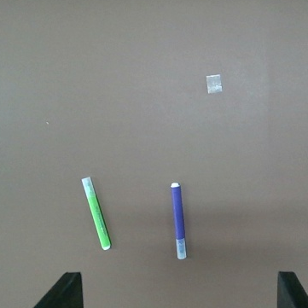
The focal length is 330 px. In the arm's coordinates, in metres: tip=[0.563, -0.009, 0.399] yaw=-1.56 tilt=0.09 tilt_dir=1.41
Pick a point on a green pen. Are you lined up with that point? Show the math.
Green pen: pixel (97, 214)
Where the gripper would land: (216, 173)
Offset right in the picture ~ -0.208 m
Offset up in the picture ~ -0.069 m
Picture right, in the arm's axes = (cos(yaw), sin(yaw)) = (cos(-1.56), sin(-1.56)) = (0.011, -1.000)
Picture up, in the arm's axes = (-sin(yaw), cos(yaw)) = (1.000, 0.011)
Move = offset right * picture right + offset up * picture up = -0.208 * (0.011, -1.000) + (-0.069) * (1.000, 0.011) = (-0.071, 0.207) m
Goal = tip + move = (0.563, -0.009) + (-0.071, 0.207) = (0.492, 0.198) m
Length of the move = sqrt((-0.071)**2 + 0.207**2) = 0.219 m
Lined up (within 0.02 m)? 0.219 >= 0.02, so no
